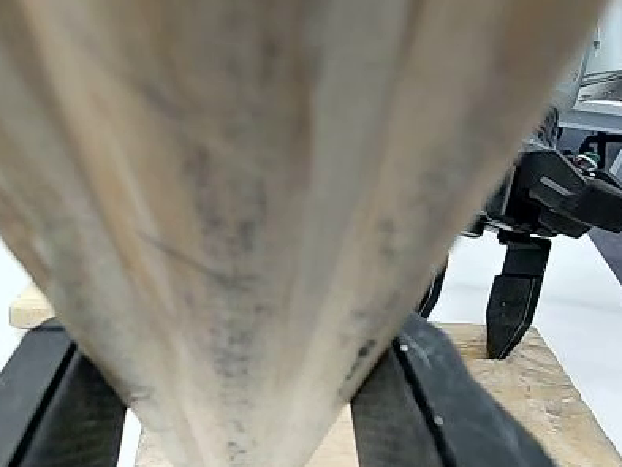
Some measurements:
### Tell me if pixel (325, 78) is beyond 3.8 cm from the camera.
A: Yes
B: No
A

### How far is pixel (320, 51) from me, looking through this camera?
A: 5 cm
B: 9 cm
B

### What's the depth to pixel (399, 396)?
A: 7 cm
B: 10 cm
A

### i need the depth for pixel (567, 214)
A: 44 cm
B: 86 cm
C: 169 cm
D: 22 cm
D

